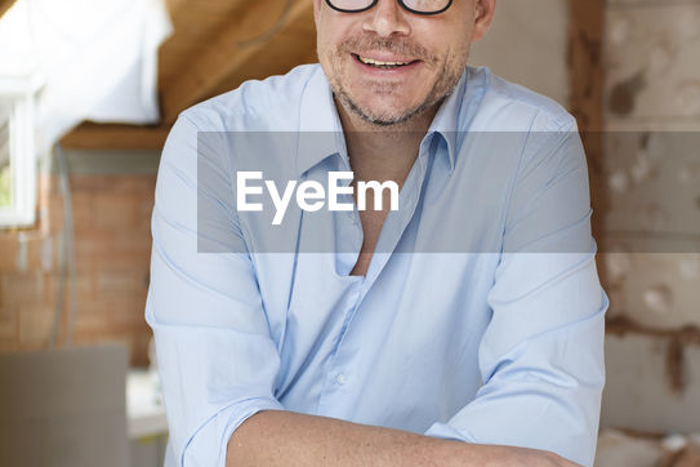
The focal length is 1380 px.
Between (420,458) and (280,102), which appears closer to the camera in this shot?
(420,458)

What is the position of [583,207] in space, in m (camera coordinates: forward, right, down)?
(1.70, 0.29, -0.03)

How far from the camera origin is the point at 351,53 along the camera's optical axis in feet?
5.36

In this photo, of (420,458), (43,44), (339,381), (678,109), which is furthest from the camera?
(43,44)

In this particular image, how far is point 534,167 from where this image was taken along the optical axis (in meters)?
1.69

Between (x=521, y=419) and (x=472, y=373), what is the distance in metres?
0.22

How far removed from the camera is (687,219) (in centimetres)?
457

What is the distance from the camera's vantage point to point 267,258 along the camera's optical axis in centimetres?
170

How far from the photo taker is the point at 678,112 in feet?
15.1

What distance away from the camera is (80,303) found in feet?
25.6

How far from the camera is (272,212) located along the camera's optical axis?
170 centimetres

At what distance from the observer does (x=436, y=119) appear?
67.1 inches

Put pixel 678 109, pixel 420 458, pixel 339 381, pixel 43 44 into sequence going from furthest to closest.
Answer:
pixel 43 44, pixel 678 109, pixel 339 381, pixel 420 458

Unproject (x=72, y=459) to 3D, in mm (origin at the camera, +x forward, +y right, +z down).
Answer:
(5004, -979, 802)

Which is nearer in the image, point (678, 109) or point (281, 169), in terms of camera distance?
point (281, 169)

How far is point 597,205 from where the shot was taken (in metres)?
4.79

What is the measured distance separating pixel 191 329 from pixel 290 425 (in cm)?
19

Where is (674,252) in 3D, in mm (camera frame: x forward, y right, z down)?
(4607, 1099, 64)

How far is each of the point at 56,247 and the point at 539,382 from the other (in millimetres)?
6408

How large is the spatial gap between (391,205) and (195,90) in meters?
6.01

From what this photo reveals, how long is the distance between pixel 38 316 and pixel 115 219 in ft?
2.28

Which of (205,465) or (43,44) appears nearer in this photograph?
(205,465)

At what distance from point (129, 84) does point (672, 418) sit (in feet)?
11.6
